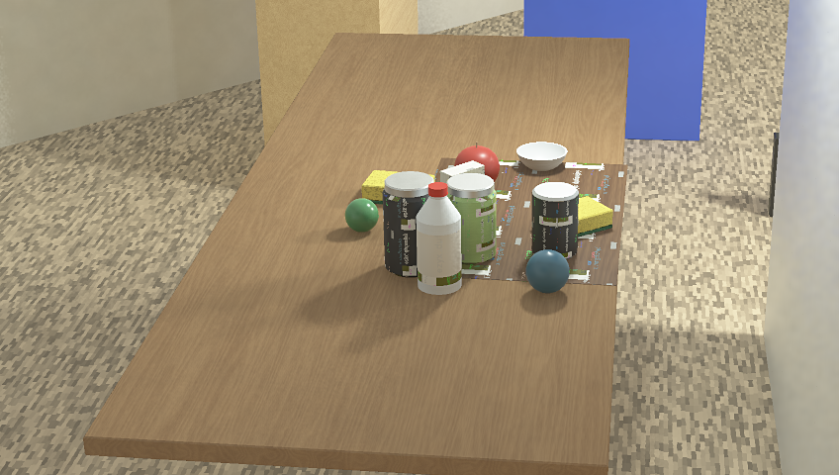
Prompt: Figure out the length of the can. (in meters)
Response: 0.1 m

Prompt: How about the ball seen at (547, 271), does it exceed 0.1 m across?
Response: No

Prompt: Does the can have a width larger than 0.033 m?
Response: Yes

